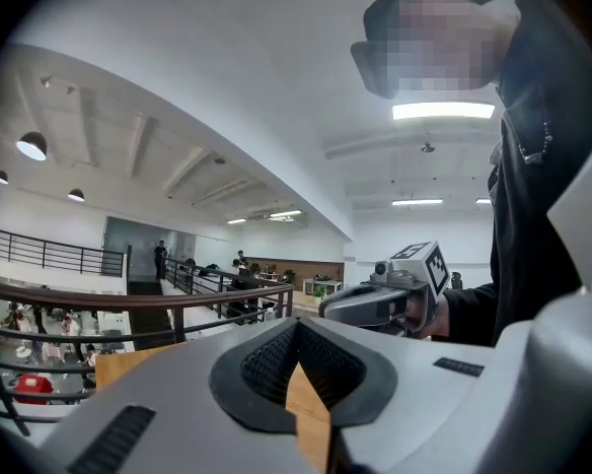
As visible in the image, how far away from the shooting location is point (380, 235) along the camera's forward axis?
170.52 inches

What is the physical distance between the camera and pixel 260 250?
6.114 m

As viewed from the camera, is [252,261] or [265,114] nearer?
[265,114]

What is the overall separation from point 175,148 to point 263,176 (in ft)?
10.470

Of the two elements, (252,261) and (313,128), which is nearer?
(313,128)

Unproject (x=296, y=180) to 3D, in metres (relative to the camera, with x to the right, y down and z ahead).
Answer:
(0.005, -0.685, 1.790)

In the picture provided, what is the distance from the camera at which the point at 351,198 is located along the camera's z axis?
4059 millimetres

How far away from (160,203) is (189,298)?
5.597 meters

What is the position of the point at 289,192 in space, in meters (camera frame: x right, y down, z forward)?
(-0.078, -0.527, 1.771)

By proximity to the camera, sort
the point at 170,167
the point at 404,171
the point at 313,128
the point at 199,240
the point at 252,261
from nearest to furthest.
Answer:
the point at 313,128
the point at 404,171
the point at 170,167
the point at 199,240
the point at 252,261

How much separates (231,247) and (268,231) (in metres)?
1.573

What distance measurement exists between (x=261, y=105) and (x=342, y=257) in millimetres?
4457

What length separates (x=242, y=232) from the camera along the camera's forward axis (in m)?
6.601

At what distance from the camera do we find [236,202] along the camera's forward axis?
5204mm

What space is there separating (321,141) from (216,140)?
2.178 meters

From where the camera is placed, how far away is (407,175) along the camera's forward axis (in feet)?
9.540

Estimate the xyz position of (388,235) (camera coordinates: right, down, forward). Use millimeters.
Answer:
(2806, -49, 4223)

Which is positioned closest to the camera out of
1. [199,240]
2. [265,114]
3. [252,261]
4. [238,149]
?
[238,149]

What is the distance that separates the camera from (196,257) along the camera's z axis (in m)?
4.868

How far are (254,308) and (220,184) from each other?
3709 mm

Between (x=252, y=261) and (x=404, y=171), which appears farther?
(x=252, y=261)

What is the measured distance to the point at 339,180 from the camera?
3.411 metres

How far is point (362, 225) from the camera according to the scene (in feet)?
15.138
